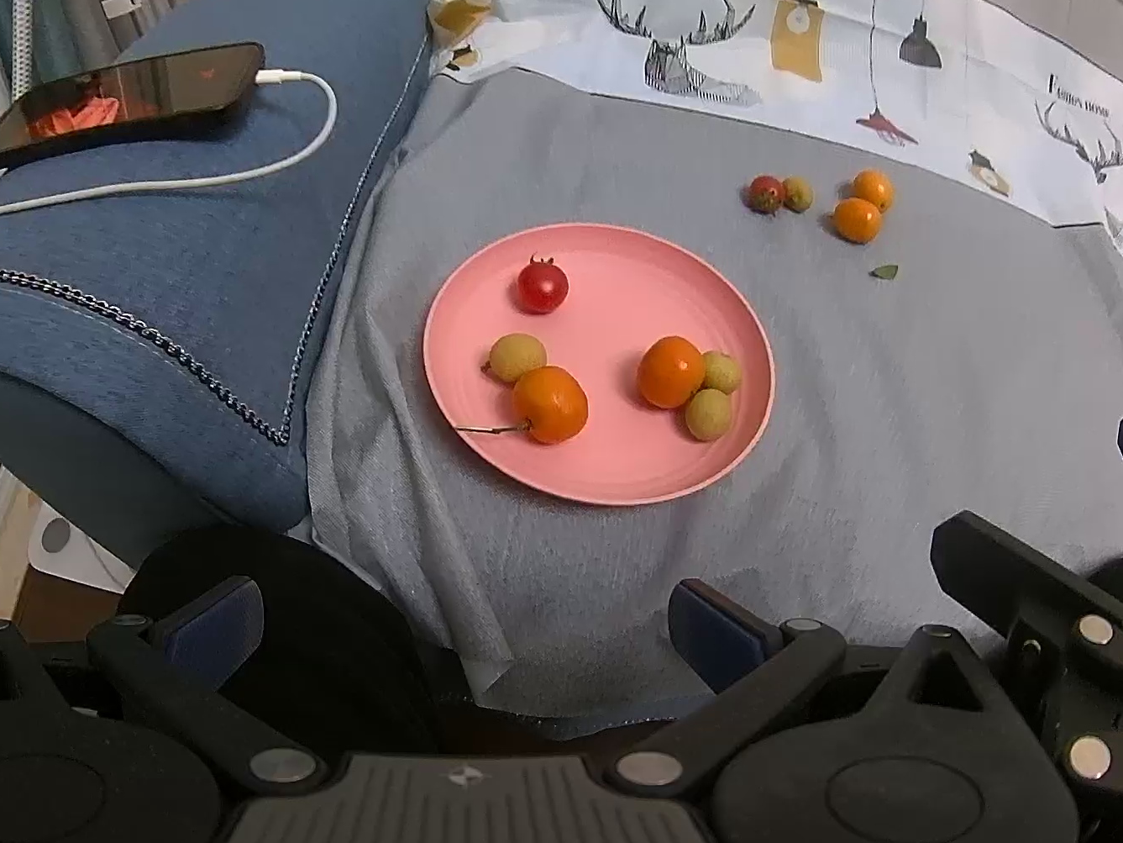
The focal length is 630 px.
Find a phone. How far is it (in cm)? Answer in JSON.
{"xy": [123, 102], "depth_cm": 24.6}
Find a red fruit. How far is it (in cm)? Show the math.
Location: (543, 287)
Edges: (518, 308), (560, 267)
Apparent size = √((560 − 518)² + (308 − 267)²) = 59 px
Real size ≈ 3.6 cm
Depth = focal length × real size ÷ apparent size = 630 × 3.6 ÷ 59 = 38.4 cm
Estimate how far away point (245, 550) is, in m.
0.273
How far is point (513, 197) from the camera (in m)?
0.438
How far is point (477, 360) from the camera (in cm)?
35.0
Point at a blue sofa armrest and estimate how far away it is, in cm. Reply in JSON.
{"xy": [175, 273], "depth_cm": 22.9}
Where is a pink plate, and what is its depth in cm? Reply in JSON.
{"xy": [656, 460], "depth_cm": 32.0}
